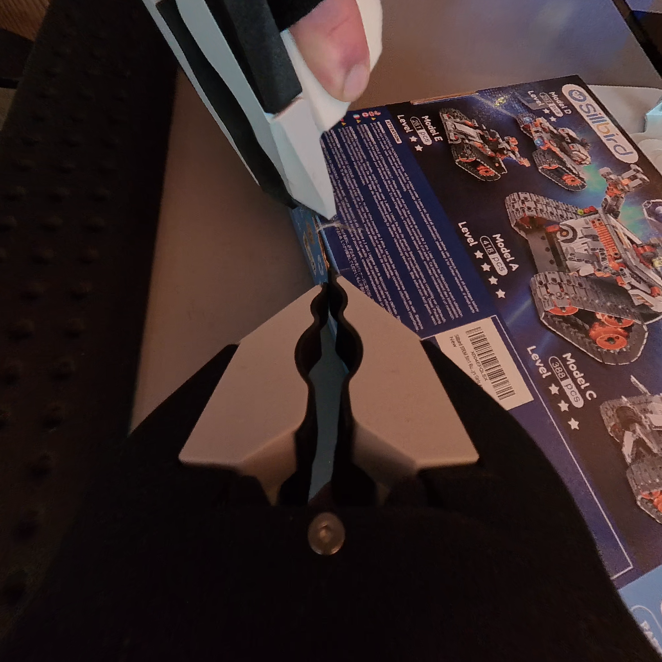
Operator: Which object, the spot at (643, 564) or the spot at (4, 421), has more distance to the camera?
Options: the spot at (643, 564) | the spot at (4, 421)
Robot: the spot at (4, 421)
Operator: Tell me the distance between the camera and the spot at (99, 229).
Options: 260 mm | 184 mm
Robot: 184 mm
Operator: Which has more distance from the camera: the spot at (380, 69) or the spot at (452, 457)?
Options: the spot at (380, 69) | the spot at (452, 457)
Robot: the spot at (380, 69)
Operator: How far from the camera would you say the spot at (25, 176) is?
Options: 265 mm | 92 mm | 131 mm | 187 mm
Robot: 187 mm
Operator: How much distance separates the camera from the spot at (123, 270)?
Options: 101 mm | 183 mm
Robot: 183 mm
